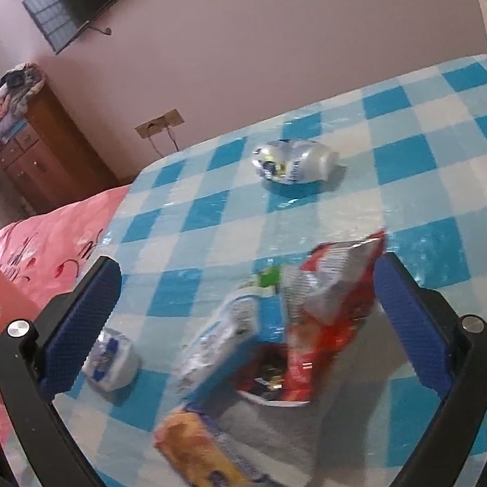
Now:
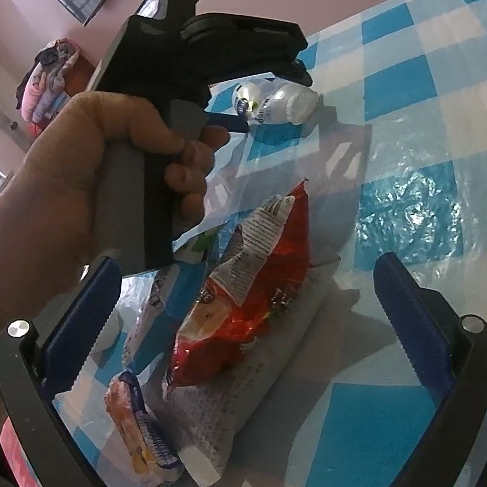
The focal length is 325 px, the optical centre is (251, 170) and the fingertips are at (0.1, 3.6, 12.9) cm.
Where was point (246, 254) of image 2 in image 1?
[336, 284]
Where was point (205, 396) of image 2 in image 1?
[289, 409]
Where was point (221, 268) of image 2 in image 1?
[312, 296]
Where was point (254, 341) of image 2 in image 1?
[343, 350]
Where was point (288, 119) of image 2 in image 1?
[322, 178]
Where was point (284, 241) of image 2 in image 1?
[365, 272]
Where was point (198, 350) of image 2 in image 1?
[309, 361]
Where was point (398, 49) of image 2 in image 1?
[400, 126]
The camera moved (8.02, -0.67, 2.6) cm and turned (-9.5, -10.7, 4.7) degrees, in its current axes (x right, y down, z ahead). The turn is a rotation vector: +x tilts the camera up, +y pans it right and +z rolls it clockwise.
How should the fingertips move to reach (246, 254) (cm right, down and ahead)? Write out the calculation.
Match in image 1: (336, 284)
Lens distortion: large, but it mostly cancels out here
Without the rotation = (336, 284) rotated by (9.5, 10.7, -4.7) degrees = (407, 222)
Parallax in x = 407 − 246 = 161 px
Pixels from centre = 407 − 251 = 156 px
Depth = (focal length × move right − pixels from centre × move ahead) ÷ parallax = (325 × 8.02 − 156 × 2.6) ÷ 161 = (2606.5 − 405.6) ÷ 161 = 2200.9 ÷ 161 = 13.7 cm
Right of the camera = (x − centre x) × depth ÷ focal length = (246 − 251) × 13.7 ÷ 325 = -0.2 cm
Down from the camera = (y − centre y) × depth ÷ focal length = (254 − 170) × 13.7 ÷ 325 = 3.5 cm
Offset = (right, down, depth) − fingertips = (-0.2, 3.5, 13.7) − (0.1, 3.6, 12.9) = (-0.3, -0.1, 0.8) cm
Would the fingertips close on that exact spot? maybe
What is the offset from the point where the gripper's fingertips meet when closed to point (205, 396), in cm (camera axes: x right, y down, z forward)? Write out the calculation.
Match in image 1: (289, 409)
Lens distortion: too large to triangulate
Depth ≈ 12.9 cm
Right of the camera ≈ -2.2 cm
Down from the camera ≈ 11.1 cm
Offset = (right, down, depth) − fingertips = (-2.2, 11.1, 12.9) − (0.1, 3.6, 12.9) = (-2.3, 7.5, 0.0) cm
Would the fingertips close on that exact spot? no
